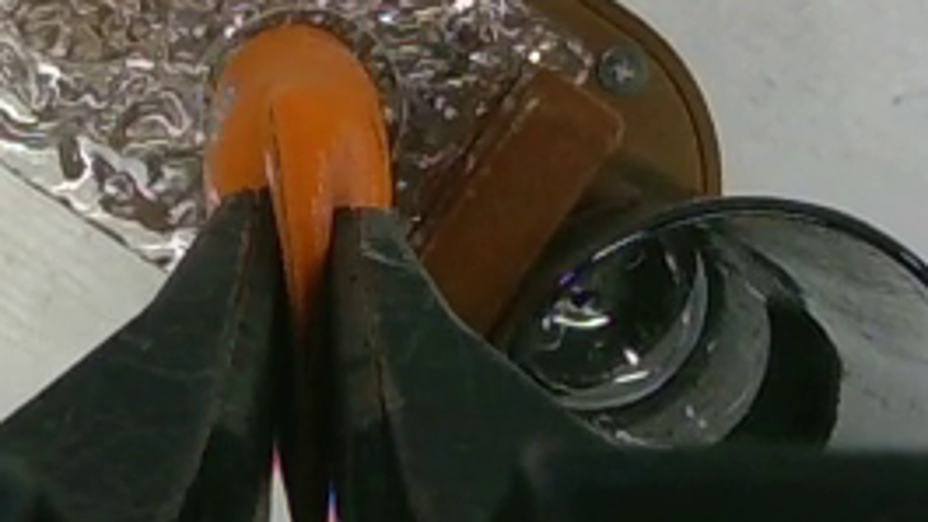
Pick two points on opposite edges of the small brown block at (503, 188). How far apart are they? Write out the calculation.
Actual size ≈ 1.9 cm
Endpoints: (466, 163), (558, 226)
Apparent size = √((558 − 466)² + (226 − 163)²) = 112 px
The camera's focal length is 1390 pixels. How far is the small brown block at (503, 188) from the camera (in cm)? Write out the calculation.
Depth = focal length × actual size / apparent size = 1390 × 1.9 / 112 = 23.6 cm
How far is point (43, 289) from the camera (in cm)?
33.8
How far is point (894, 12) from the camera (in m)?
0.342
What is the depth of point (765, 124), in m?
0.343
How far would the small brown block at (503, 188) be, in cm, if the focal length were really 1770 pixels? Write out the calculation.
Depth = focal length × actual size / apparent size = 1770 × 1.9 / 112 = 30.0 cm
